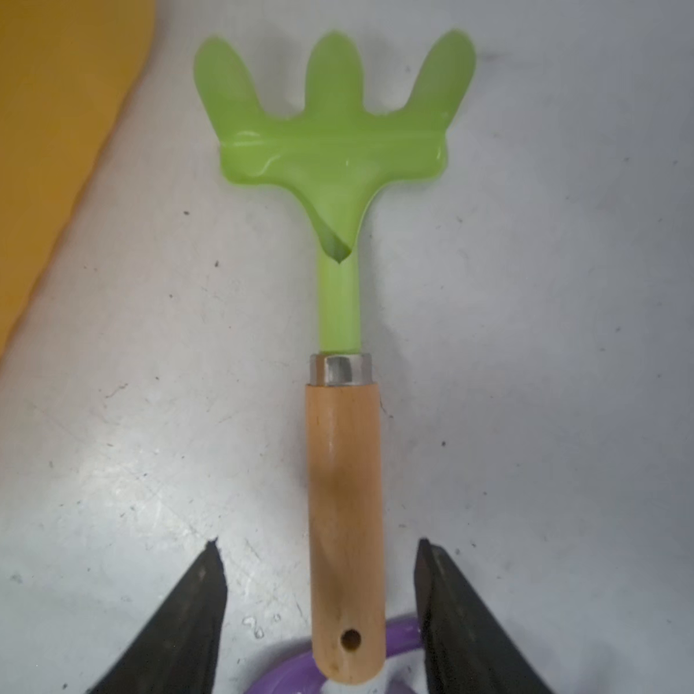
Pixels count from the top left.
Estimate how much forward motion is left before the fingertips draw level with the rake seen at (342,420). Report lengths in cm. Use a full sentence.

Ignoring sideways offset, the rake seen at (342,420) is ahead of the fingertips along the gripper's axis by 2.7 cm.

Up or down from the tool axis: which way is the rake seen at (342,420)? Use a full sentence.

In the gripper's own frame, the vertical direction toward the rake seen at (342,420) is up.

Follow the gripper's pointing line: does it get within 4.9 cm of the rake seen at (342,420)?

Yes.

